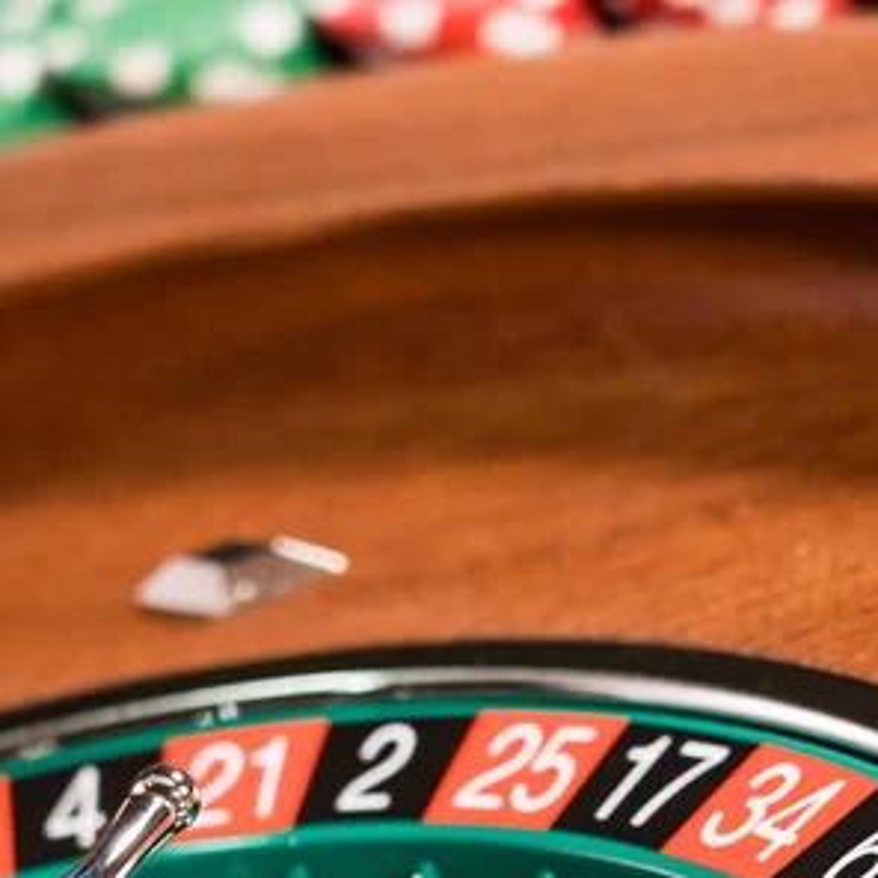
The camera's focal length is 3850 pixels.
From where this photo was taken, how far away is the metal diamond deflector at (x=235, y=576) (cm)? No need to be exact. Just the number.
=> 60
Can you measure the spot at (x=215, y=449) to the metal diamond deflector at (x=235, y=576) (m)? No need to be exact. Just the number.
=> 0.05
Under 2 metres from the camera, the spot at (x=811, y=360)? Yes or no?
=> Yes
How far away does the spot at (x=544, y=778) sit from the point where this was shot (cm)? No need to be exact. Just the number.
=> 55
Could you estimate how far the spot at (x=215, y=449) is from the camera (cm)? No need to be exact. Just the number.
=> 65
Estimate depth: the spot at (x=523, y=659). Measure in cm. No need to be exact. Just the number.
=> 57
